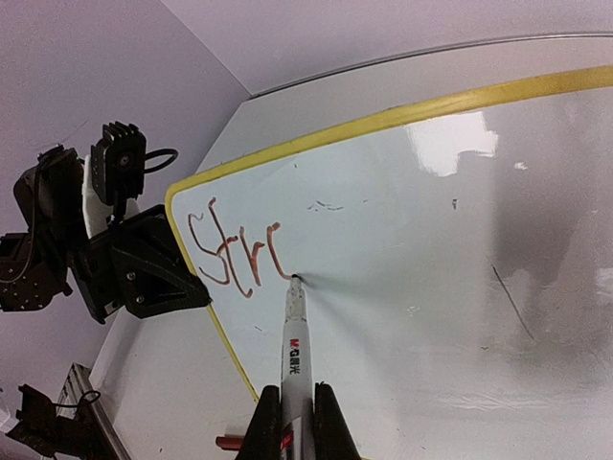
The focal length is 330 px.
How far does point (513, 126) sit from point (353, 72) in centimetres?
52.0

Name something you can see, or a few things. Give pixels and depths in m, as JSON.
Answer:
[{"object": "slim marker", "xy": [295, 345], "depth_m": 0.108}]

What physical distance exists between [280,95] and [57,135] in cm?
45.5

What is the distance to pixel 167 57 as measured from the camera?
2.056ft

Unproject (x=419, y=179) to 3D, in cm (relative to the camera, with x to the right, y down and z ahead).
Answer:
(3.9, -1.7, 10.2)

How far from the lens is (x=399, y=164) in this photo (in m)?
0.103

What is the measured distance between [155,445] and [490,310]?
1.390 feet

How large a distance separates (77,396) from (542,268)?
0.703 meters

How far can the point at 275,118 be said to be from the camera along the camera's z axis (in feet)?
1.961

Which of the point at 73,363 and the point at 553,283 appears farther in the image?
the point at 73,363

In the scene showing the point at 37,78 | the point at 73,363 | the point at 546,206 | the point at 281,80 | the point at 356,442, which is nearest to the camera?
the point at 546,206

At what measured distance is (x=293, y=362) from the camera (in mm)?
100

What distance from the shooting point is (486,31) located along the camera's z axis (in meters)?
0.392

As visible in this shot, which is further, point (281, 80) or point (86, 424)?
point (281, 80)

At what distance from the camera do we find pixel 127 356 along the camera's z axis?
47.8 cm

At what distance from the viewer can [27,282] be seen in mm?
232

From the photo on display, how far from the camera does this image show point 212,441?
0.972 feet

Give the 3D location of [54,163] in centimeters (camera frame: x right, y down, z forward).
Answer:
(-21.2, -5.9, 22.8)
